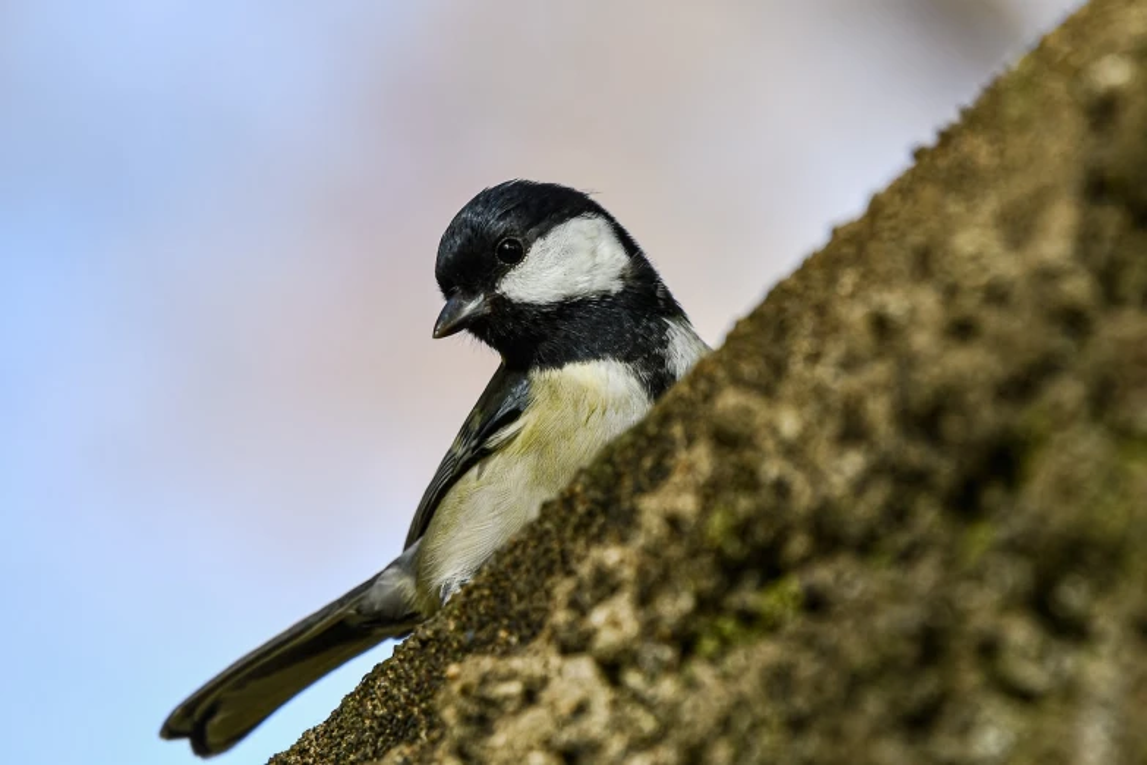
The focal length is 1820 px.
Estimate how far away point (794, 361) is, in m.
0.17
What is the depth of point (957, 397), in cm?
15.6
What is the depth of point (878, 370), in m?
0.16
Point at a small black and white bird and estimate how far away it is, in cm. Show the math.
Position in the image: (511, 431)
Edge pixels: (217, 752), (626, 233)
Span in the image = √((626 - 217)² + (752 - 233)²) = 661 px
Physical span ≈ 10.3 cm
Depth = focal length · physical span / span in the image = 1820 · 10.3 / 661 = 28.4 cm
